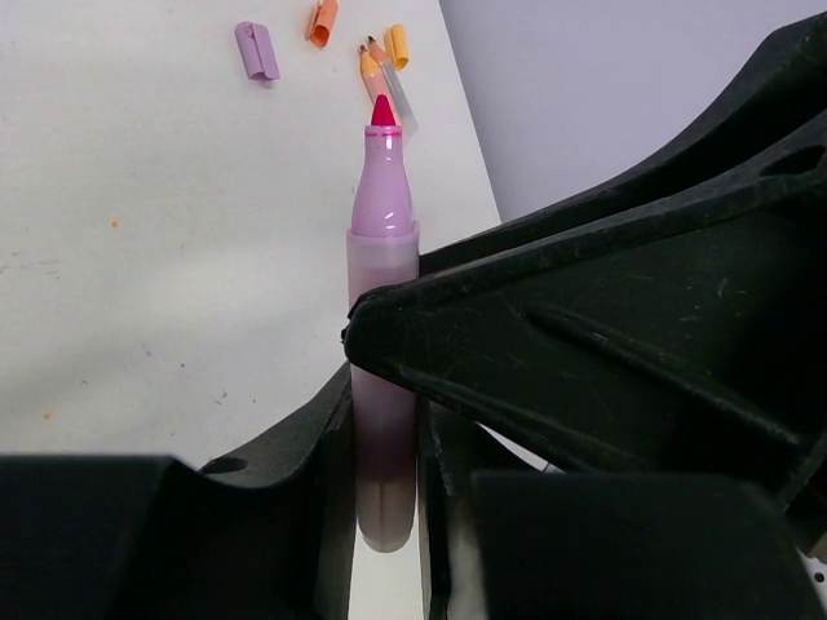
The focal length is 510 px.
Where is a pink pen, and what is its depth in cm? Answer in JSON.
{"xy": [383, 235], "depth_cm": 9.8}
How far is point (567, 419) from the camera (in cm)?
9.5
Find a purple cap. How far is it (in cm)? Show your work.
Position in the image: (251, 35)
Edge pixels: (242, 55), (272, 47)
Apparent size = √((272 − 242)² + (55 − 47)²) = 31 px
Physical size ≈ 2.3 cm
Depth = focal length × physical size ÷ apparent size = 510 × 2.3 ÷ 31 = 37.8 cm
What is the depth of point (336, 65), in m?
0.47
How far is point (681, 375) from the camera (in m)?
0.09
